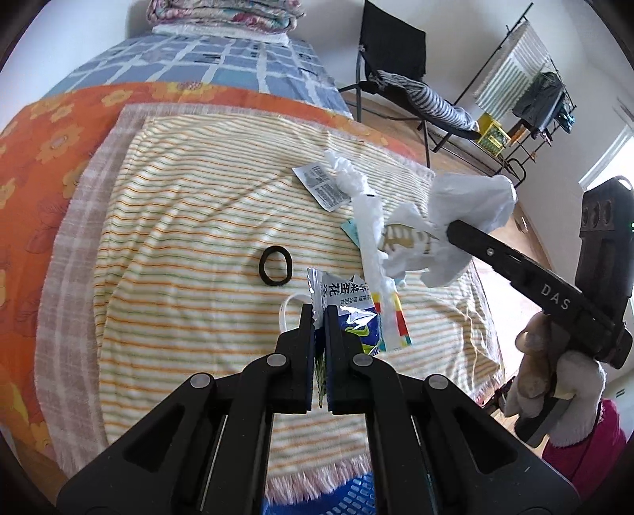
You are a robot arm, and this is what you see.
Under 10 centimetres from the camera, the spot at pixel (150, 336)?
No.
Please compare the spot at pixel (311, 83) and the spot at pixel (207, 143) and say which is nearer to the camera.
The spot at pixel (207, 143).
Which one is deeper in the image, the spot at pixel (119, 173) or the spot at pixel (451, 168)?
The spot at pixel (451, 168).
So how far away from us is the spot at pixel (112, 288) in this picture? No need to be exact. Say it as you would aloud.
Sixteen centimetres.
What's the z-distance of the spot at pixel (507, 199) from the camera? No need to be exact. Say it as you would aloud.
Twelve centimetres.
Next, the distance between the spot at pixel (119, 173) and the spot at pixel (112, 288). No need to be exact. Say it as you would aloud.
Fourteen centimetres.
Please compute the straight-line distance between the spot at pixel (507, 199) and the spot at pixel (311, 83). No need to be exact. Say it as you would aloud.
Seventy-two centimetres.
